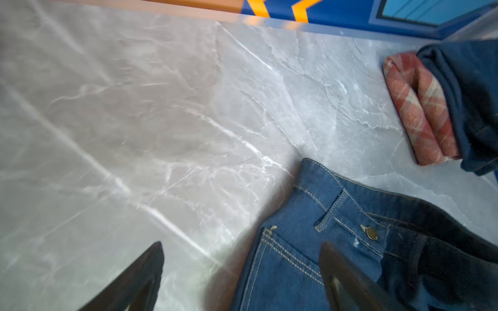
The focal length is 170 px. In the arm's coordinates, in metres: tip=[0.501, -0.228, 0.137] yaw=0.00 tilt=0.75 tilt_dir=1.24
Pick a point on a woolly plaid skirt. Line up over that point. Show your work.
Woolly plaid skirt: pixel (416, 107)
Spot straight below the gripper: (211, 223)
Offset right in the image ≈ 0.353 m
Offset up in the image ≈ 0.173 m
Image right, in the arm's axes = (cos(yaw), sin(yaw)) = (cos(0.00), sin(0.00)) = (1.000, 0.000)
Image up, in the arm's axes = (-sin(yaw), cos(yaw)) = (0.000, 1.000)
Move = offset right * image right + offset up * image up = 0.353 * (1.000, 0.000) + 0.173 * (0.000, 1.000) = (0.353, 0.173) m
New position = tip + move = (0.501, -0.228) + (0.353, 0.173) = (0.854, -0.055) m
Length of the move = sqrt(0.353^2 + 0.173^2) = 0.393 m
Lined up before the move (within 0.02 m)? 0.393 >= 0.02, so no
